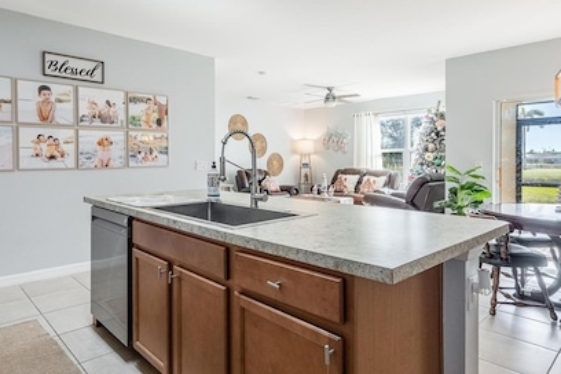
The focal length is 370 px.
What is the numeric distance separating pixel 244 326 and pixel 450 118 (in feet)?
15.3

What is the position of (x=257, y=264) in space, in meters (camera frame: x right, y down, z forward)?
(-0.09, 0.27, 1.33)

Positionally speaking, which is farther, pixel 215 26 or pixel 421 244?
pixel 215 26

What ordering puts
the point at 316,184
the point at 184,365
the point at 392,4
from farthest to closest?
the point at 316,184
the point at 392,4
the point at 184,365

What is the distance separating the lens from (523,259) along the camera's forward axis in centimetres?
293

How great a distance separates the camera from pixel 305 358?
121cm

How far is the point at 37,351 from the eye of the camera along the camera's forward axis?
7.22 ft

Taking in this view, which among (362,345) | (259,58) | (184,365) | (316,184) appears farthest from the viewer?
(316,184)

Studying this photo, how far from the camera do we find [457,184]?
199 inches

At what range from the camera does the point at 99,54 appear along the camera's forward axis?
363cm

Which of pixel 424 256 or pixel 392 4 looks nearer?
pixel 424 256

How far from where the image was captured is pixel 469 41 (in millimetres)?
4348

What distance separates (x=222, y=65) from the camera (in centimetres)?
510

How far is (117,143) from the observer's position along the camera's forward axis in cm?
384

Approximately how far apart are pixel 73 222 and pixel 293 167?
6510mm

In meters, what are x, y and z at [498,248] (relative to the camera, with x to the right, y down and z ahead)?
(1.60, 0.44, 3.01)

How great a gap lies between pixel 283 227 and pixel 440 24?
3.20m

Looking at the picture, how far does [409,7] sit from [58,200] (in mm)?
3695

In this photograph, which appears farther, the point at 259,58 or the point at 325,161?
the point at 325,161

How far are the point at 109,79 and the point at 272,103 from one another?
536 centimetres

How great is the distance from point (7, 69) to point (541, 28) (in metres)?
5.15

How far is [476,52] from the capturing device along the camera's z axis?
4.84m

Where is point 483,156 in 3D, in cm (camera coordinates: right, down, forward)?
(250, -41, 495)
